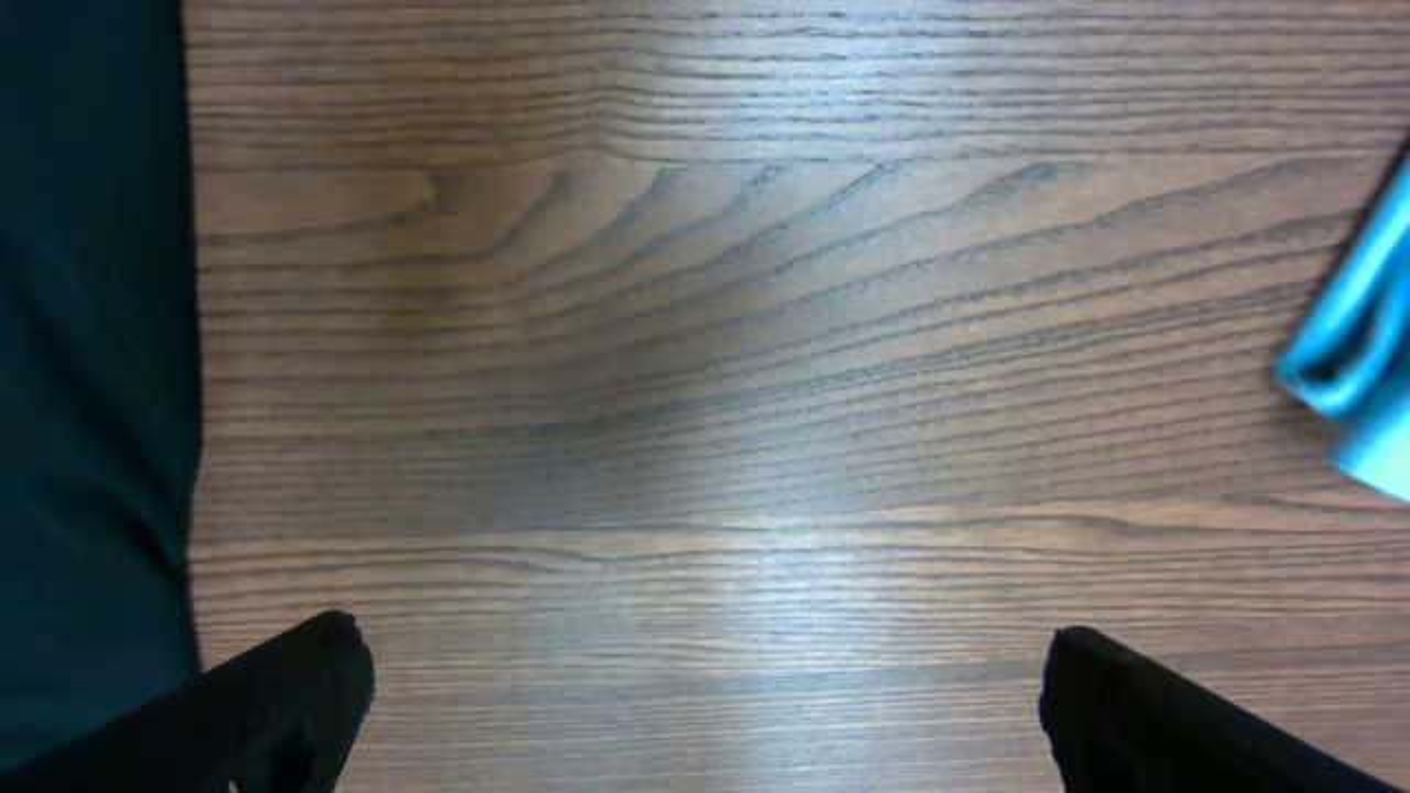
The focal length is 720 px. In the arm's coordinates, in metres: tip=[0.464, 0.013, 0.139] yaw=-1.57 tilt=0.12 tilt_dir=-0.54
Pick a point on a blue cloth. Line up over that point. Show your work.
Blue cloth: pixel (1345, 366)
Spot straight below the gripper: (676, 348)
Error right in the picture ≈ 0.229 m
Error up in the picture ≈ -0.006 m
Picture right, in the arm's axes = (cos(yaw), sin(yaw)) = (cos(-1.57), sin(-1.57)) = (0.001, -1.000)
Picture up, in the arm's axes = (-sin(yaw), cos(yaw)) = (1.000, 0.001)
Move = error right × picture right + error up × picture up = 0.229 × (0.001, -1.000) + (-0.006) × (1.000, 0.001) = (-0.006, -0.229) m
Target = tip + move = (0.464, 0.013) + (-0.006, -0.229) = (0.458, -0.216) m
Distance to move = √((-0.006)² + (-0.229)²) = 0.229 m
Already lined up (within 0.02 m)? 0.229 ≥ 0.02, so no
